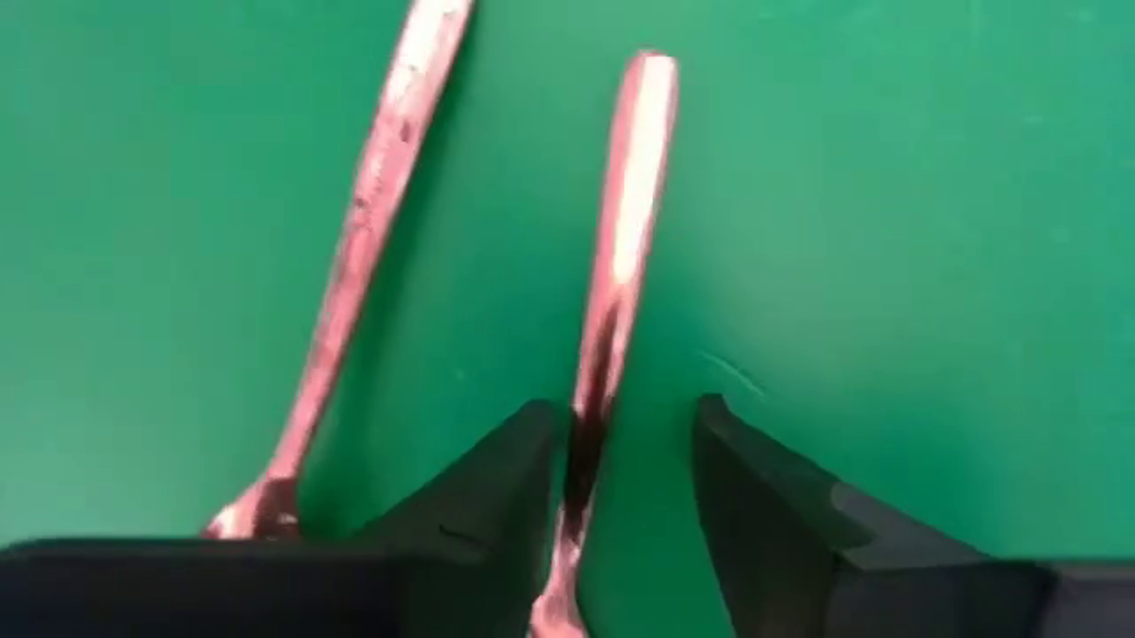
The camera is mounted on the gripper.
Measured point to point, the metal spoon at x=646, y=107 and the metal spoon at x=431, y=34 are 0.035 m apart.
